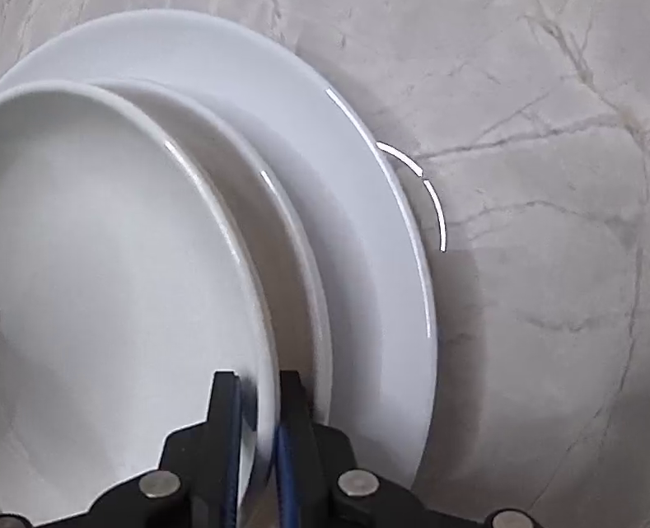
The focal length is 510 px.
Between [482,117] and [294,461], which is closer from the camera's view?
[294,461]

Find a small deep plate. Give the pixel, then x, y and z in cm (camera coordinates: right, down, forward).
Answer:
(84, 281), at (-7.7, 0.6, 14.9)

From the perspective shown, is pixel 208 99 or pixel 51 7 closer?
pixel 208 99

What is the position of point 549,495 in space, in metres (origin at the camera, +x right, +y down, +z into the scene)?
(0.067, 0.066, 0.126)

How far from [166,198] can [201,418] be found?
6.3 centimetres

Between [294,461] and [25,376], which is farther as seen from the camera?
[25,376]

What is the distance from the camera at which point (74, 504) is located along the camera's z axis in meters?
0.153

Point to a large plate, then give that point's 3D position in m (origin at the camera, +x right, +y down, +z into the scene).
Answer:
[356,180], at (0.008, -0.020, 0.120)

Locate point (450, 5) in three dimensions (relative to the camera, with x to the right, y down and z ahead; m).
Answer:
(0.042, -0.080, 0.141)

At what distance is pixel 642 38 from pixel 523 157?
0.060 m

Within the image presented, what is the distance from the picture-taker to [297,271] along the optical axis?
121 mm

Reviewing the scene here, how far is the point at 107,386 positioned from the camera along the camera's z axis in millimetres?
150

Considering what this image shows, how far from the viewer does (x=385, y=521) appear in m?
0.071

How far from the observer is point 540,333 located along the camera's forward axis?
13.0 centimetres

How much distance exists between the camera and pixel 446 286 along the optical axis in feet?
0.454

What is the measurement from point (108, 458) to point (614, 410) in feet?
0.521

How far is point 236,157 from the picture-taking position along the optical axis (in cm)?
12.4

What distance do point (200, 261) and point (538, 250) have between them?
9.3 centimetres

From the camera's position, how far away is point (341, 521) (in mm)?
76
